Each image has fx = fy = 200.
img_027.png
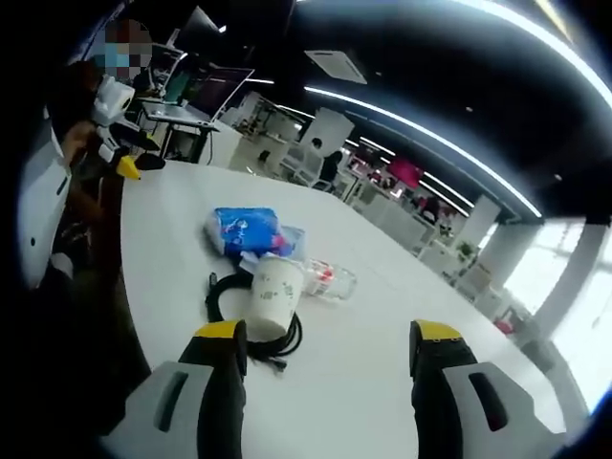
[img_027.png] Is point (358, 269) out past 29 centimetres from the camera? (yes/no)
Yes
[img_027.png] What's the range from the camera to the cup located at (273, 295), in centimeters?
21.8 centimetres from the camera.
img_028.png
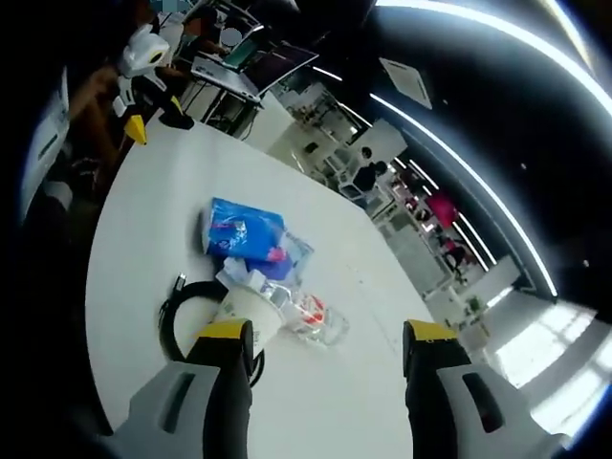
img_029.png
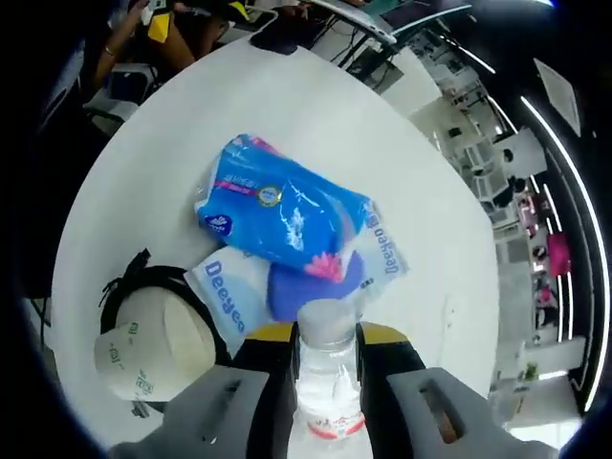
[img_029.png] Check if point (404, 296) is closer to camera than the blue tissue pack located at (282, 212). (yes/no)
No
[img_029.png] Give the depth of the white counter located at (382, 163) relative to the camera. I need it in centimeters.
Somewhere near 33.0 centimetres.
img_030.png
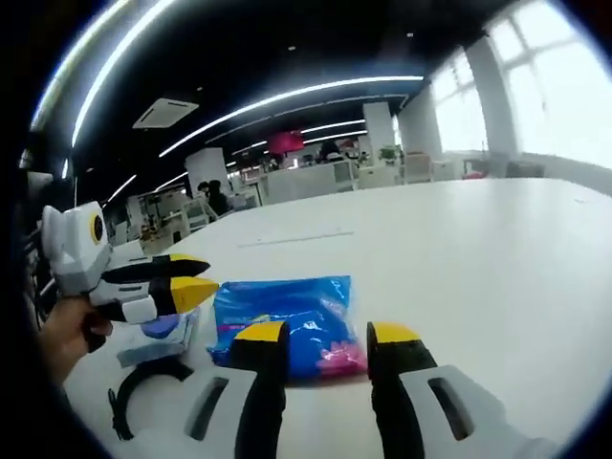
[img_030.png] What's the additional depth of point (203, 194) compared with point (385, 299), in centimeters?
Around 284.9 centimetres deeper.
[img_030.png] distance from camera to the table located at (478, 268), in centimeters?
It's about 21.2 centimetres away.
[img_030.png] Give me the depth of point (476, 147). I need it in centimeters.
That's 222.1 centimetres.
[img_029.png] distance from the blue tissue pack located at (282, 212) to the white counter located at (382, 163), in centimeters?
I'd say 24.8 centimetres.
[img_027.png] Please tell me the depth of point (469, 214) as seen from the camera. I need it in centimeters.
Somewhere near 473.8 centimetres.
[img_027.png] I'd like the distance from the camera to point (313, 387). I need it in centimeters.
19.1 centimetres from the camera.
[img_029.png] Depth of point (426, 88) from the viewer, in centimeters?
I'd say 133.0 centimetres.
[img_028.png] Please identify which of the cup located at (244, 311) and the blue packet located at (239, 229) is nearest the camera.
That would be the cup.
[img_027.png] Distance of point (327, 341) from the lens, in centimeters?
That's 27.2 centimetres.
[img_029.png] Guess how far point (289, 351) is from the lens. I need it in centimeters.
Somewhere near 7.6 centimetres.
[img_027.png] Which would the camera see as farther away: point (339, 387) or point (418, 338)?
The farther one is point (339, 387).
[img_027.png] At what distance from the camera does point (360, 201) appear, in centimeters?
It's 263.5 centimetres away.
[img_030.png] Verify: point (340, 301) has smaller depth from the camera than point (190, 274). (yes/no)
Yes
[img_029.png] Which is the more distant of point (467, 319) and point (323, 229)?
My answer is point (467, 319).
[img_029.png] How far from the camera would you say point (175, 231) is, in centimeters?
Depth: 14.3 centimetres.
